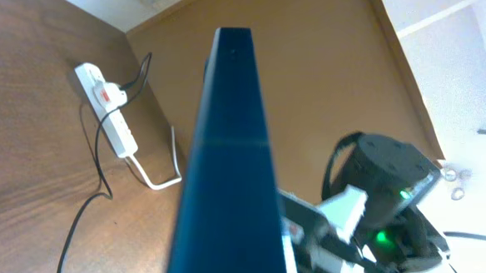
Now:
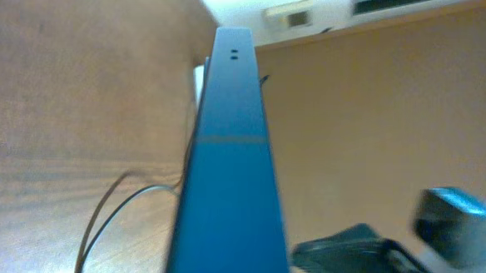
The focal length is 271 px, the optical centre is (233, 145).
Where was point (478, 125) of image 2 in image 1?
[352, 36]
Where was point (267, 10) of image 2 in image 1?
out of view
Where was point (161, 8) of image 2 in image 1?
[0, 20]
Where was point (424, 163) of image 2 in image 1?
[322, 84]
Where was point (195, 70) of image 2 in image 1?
[76, 70]
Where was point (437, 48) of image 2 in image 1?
out of view
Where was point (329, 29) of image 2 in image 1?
out of view
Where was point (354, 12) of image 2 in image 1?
out of view
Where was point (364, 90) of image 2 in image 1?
[254, 35]
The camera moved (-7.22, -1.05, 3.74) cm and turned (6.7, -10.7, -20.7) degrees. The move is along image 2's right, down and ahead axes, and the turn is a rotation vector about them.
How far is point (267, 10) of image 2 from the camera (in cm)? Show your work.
In image 1: out of view, so can't triangulate
Estimated depth ≈ 72.0 cm
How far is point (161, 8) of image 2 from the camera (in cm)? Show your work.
In image 1: (0, 20)
Lens distortion: small
Corrected for the turn = (0, 20) rotated by (-6.7, 10.7, 20.7) degrees = (127, 14)
Parallax in x = 127 - 161 = -34 px
Pixels from centre = 127 - 233 = -106 px
Depth = (focal length × move right - pixels from centre × move ahead) / parallax = (271 × (-7.22) - (-106) × 3.74) / (-34) = (-1956.62 - (-396.44)) / (-34) = -1560.18 / (-34) = 45.9 cm
